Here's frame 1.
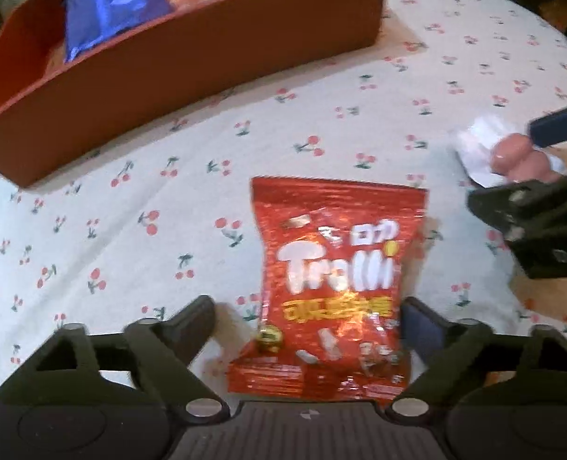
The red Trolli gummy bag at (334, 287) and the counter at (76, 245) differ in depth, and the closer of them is the red Trolli gummy bag.
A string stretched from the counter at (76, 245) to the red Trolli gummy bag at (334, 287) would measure 6 inches.
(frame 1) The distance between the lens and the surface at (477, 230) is 6 inches.
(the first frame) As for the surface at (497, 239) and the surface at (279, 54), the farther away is the surface at (279, 54).
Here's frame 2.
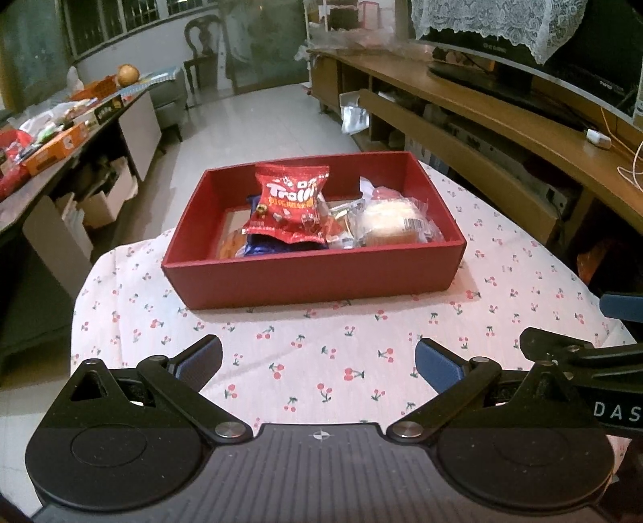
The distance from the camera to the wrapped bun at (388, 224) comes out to 11 inches.
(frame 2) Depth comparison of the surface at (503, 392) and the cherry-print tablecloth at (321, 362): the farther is the cherry-print tablecloth at (321, 362).
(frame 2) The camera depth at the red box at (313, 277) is 11 inches.
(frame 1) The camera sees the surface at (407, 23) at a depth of 9 inches.
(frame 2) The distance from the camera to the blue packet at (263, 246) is 11 inches.
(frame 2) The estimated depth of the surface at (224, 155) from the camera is 50 inches.
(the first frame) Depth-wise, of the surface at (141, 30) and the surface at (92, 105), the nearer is the surface at (141, 30).
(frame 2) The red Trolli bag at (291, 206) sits 11 inches from the camera.
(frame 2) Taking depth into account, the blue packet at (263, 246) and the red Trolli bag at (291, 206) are 2 inches apart.
